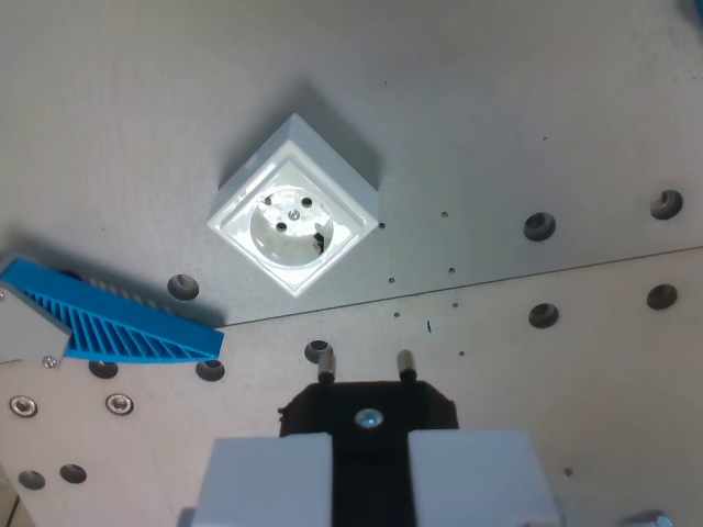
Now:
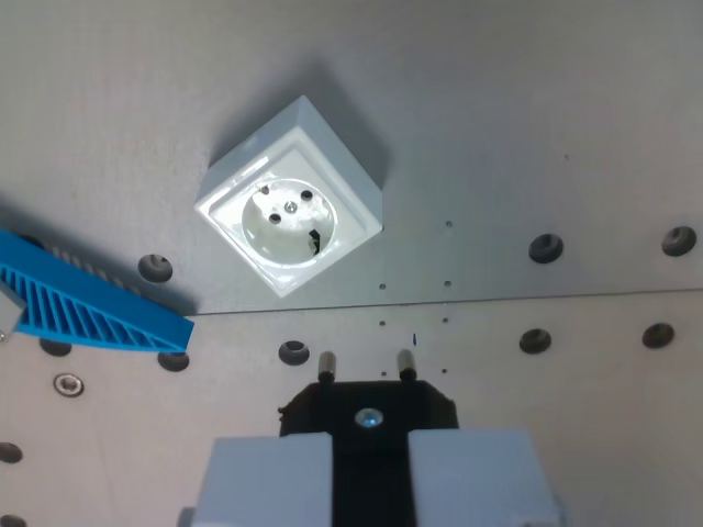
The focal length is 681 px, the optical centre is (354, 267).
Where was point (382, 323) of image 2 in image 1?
[396, 314]
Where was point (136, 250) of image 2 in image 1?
[164, 273]
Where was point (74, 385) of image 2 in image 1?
[124, 404]
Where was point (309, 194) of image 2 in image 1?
[309, 201]
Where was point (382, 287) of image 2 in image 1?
[391, 280]
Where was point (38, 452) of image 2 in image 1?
[100, 470]
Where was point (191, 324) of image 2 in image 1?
[221, 335]
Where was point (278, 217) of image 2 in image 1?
[284, 225]
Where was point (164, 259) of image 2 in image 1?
[190, 278]
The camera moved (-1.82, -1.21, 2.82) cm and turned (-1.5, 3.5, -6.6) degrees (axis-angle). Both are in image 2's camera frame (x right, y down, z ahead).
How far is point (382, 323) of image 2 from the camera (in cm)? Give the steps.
Match in image 1: (396, 314)
Lens distortion: small
Corrected for the turn = (396, 314) rotated by (1.5, -3.5, 6.6) degrees = (350, 298)
Shift in x = 350 - 382 = -32 px
Pixels from centre = 350 - 354 = -4 px
Depth = (focal length × move right - pixels from centre × move ahead) / shift = (681 × (-1.82) - (-4) × 2.82) / (-32) = (-1239.42 - (-11.28)) / (-32) = -1228.14 / (-32) = 38.4 cm
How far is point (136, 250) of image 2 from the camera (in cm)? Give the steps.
Match in image 1: (164, 273)
Lens distortion: small
Corrected for the turn = (164, 273) rotated by (1.5, -3.5, 6.6) degrees = (120, 230)
Shift in y = 230 - 250 = -20 px
Pixels from centre = 230 - 267 = -37 px
Depth = (focal length × move down - pixels from centre × move ahead) / shift = (681 × (-1.21) - (-37) × 2.82) / (-20) = (-824.01 - (-104.34)) / (-20) = -719.67 / (-20) = 36.0 cm
